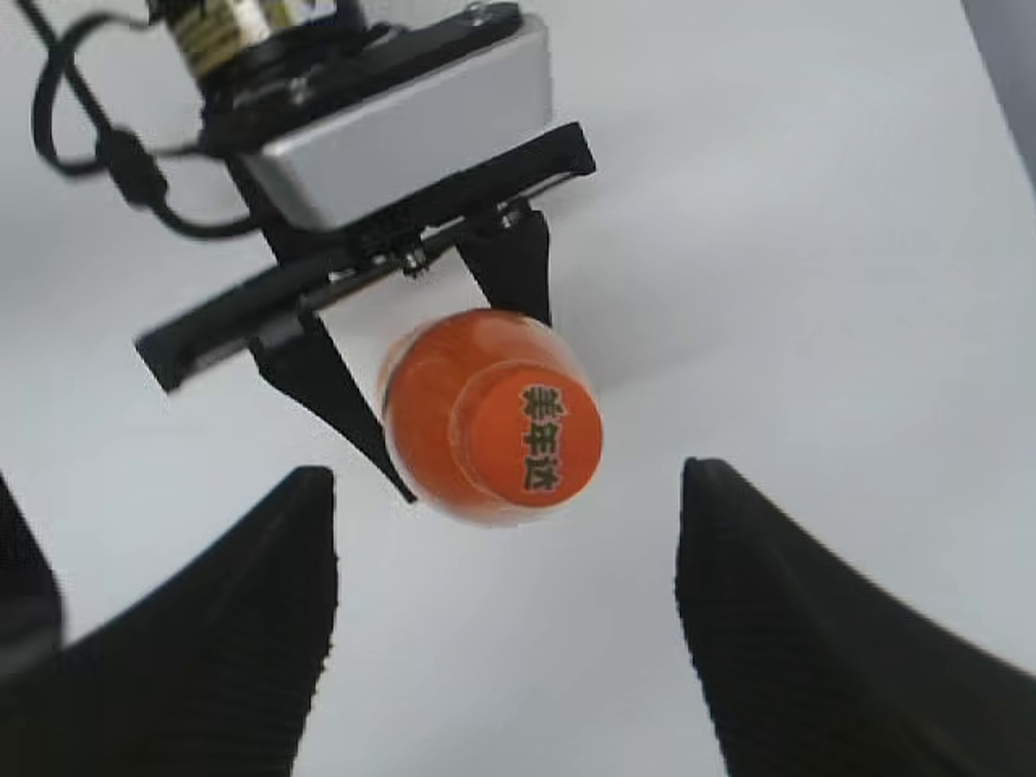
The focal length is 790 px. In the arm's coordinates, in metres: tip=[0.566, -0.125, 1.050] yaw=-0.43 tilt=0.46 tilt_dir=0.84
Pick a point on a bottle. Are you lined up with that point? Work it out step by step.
Bottle: at (494, 433)
Where the gripper would land: (477, 480)
Gap right in the picture ≈ 0.003 m
Gap up in the picture ≈ 0.010 m
Picture right, in the arm's axes = (cos(yaw), sin(yaw)) = (cos(-0.43), sin(-0.43)) = (0.909, -0.417)
Picture up, in the arm's axes = (-sin(yaw), cos(yaw)) = (0.417, 0.909)
Move = gap right × picture right + gap up × picture up = 0.003 × (0.909, -0.417) + 0.010 × (0.417, 0.909) = (0.007, 0.008) m
Target = tip + move = (0.566, -0.125) + (0.007, 0.008) = (0.573, -0.117) m
Distance to move = √(0.007² + 0.008²) = 0.011 m
Lined up (within 0.02 m)? 0.011 < 0.02, so yes
